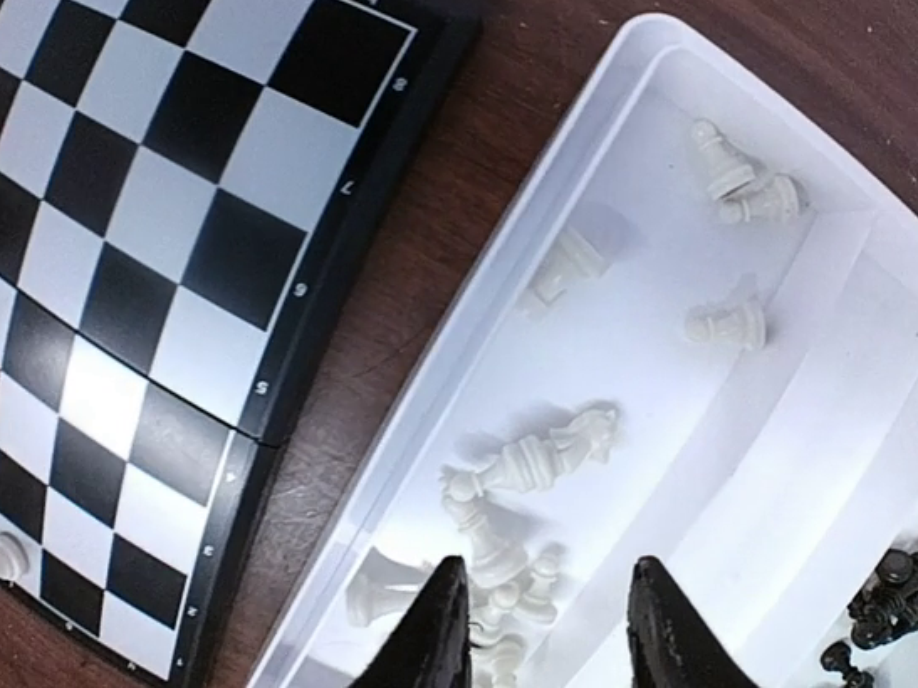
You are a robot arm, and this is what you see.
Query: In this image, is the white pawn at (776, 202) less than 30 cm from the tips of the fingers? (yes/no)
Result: yes
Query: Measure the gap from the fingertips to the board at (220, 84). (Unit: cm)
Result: roughly 15.4 cm
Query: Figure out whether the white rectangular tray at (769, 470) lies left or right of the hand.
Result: I'd say right.
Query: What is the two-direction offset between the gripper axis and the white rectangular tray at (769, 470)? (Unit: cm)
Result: It's 7.9 cm right and 4.8 cm down in the gripper's frame.
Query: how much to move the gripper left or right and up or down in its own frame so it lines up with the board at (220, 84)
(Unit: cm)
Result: Aligning the claw with the board at (220, 84) in gripper coordinates takes 9.4 cm left and 8.3 cm up.
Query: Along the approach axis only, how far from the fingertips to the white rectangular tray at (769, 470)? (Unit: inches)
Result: That'd be 3.1 in.
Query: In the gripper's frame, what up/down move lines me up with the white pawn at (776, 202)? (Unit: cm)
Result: The up/down move of the end effector in its own frame that lines it up with the white pawn at (776, 202) is 4.3 cm up.
